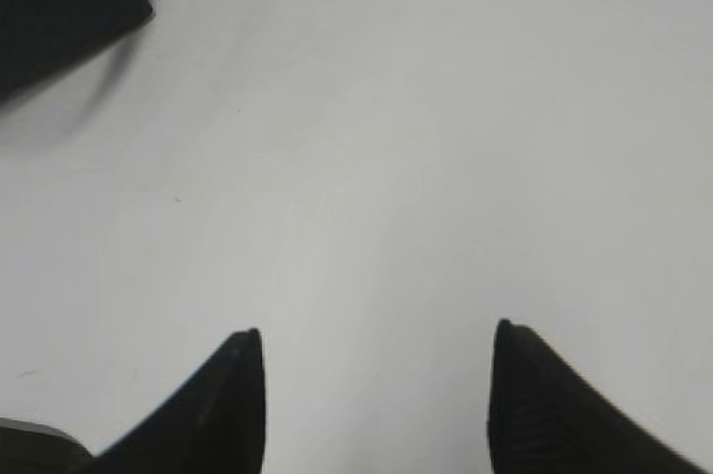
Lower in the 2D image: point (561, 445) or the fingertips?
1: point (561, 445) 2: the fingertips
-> 1
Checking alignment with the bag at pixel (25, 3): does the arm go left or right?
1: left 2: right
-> 1
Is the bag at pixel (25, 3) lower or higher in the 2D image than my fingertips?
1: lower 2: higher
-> 2
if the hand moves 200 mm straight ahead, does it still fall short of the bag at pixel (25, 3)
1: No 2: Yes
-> 2
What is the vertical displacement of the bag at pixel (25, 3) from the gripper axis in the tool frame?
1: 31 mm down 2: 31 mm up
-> 2
